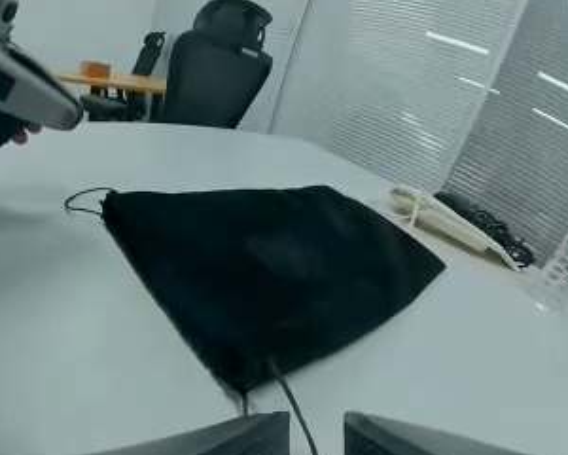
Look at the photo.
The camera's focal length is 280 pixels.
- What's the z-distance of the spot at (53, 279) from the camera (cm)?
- ~17 centimetres.
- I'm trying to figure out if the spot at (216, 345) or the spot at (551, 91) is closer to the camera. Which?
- The spot at (216, 345).
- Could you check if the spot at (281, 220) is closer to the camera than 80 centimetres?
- Yes.
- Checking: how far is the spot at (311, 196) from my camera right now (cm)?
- ~43 centimetres.
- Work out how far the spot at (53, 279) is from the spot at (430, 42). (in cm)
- ~150 centimetres.
